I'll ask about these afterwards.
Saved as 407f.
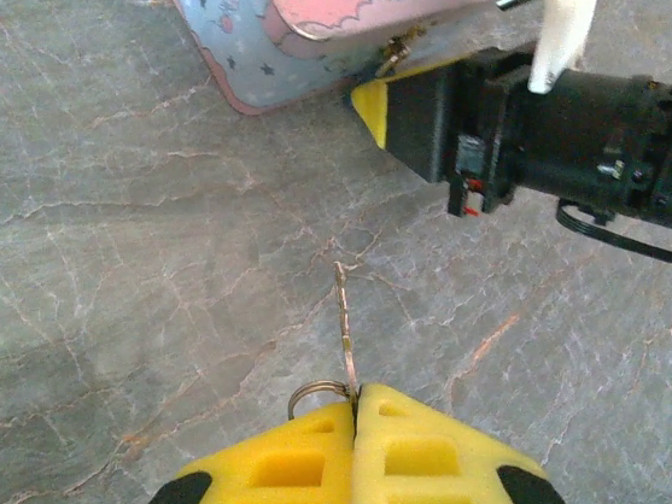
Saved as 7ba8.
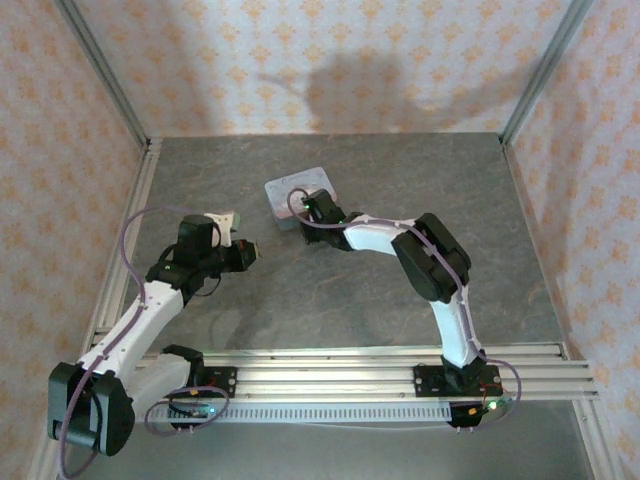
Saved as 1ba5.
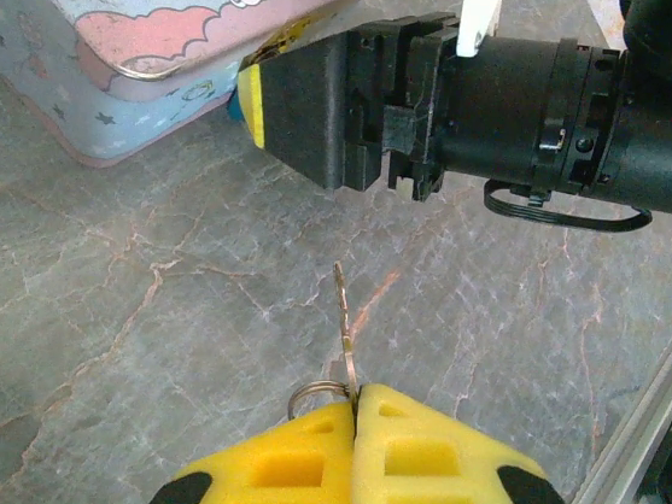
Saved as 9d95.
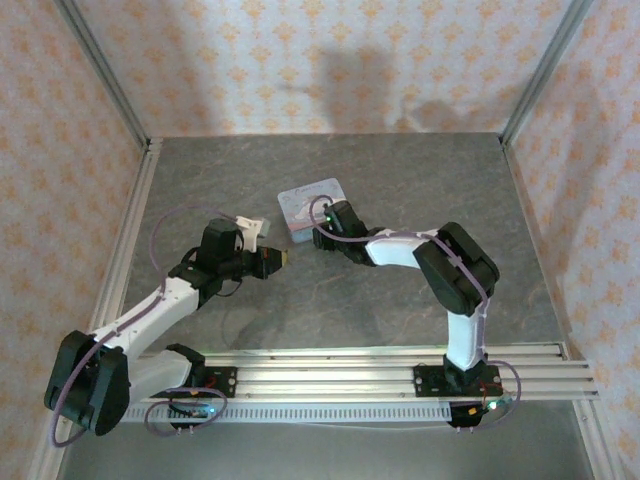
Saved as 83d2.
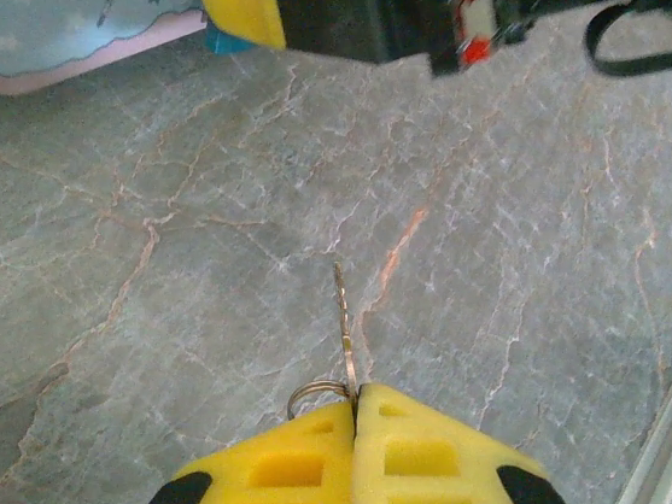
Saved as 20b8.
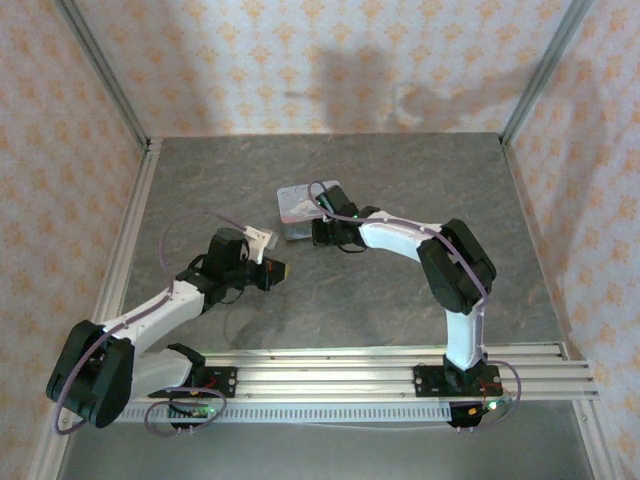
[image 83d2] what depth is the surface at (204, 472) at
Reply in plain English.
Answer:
Close to 0.066 meters.
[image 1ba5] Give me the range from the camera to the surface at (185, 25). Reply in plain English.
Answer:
0.154 meters from the camera.
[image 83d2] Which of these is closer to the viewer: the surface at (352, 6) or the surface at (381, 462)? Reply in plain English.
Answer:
The closer one is the surface at (381, 462).
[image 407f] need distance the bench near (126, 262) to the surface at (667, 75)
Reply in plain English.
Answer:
~0.601 meters
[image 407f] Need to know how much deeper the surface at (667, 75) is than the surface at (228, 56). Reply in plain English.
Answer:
Something like 0.300 meters.
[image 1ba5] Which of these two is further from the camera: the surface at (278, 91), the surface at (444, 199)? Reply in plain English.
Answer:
Farther: the surface at (444, 199)
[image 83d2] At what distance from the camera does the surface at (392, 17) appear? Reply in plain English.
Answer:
I'd say 0.136 meters.
